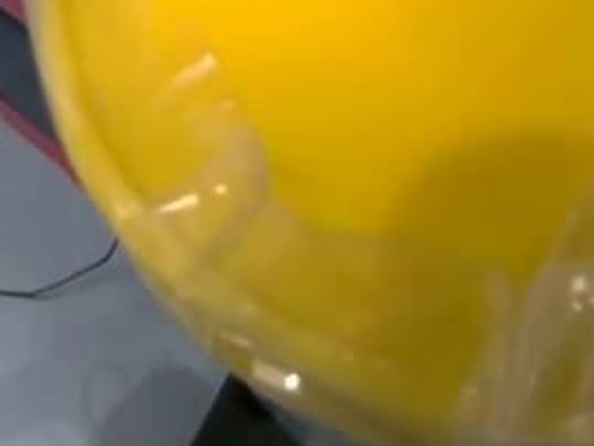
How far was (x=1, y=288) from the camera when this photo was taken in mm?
1398

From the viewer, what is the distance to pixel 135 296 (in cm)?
134.8

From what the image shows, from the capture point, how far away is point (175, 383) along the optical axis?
1258 mm

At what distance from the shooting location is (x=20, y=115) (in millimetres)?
1476

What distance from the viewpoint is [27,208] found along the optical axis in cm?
146.1
